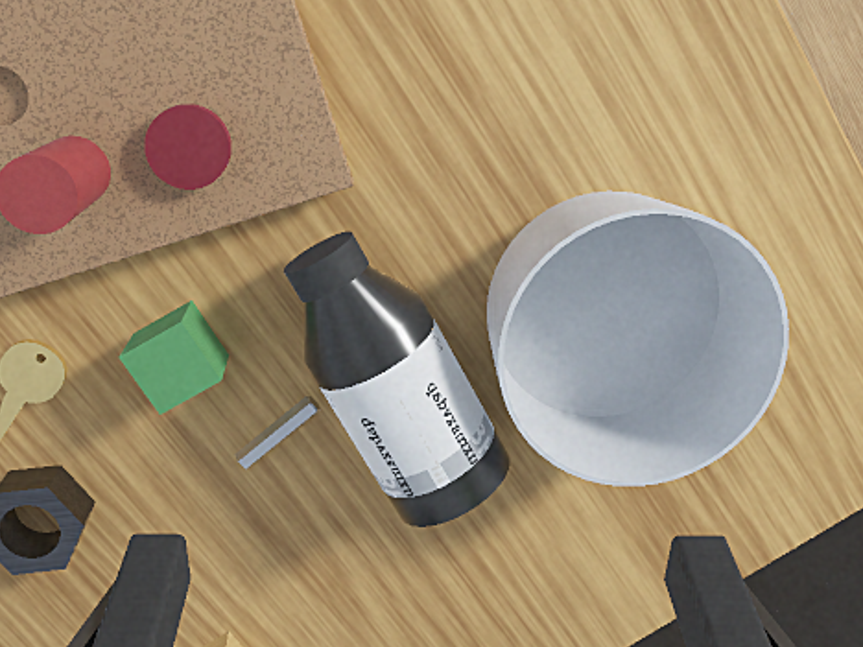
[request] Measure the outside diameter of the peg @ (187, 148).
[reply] 3 cm
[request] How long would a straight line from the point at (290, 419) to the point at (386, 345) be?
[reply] 7 cm
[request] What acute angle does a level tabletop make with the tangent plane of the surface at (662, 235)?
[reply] 0 deg
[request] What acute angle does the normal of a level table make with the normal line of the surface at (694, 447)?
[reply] 86 deg
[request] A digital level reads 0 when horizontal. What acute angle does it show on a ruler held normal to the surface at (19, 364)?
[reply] 90 deg
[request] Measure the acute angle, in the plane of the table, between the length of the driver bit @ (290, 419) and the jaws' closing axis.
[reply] 40 deg
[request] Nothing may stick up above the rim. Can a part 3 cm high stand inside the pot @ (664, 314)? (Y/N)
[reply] Y
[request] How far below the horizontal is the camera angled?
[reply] 71 deg
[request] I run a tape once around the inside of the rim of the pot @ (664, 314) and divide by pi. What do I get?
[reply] 11 cm
